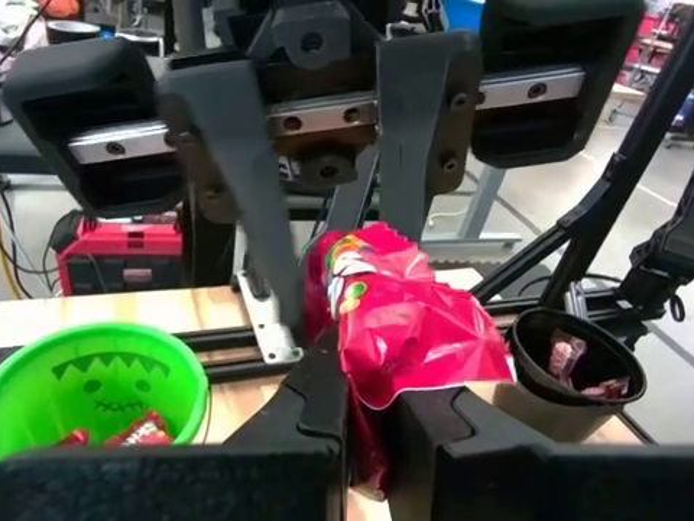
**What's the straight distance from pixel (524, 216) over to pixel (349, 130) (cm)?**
295.4 centimeters

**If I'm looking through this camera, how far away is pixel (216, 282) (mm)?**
757 millimeters

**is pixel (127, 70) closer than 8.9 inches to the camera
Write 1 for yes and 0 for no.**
1

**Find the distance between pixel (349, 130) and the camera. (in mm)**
167 millimeters

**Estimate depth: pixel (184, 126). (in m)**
0.135 meters

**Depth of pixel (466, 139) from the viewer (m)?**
0.155 meters

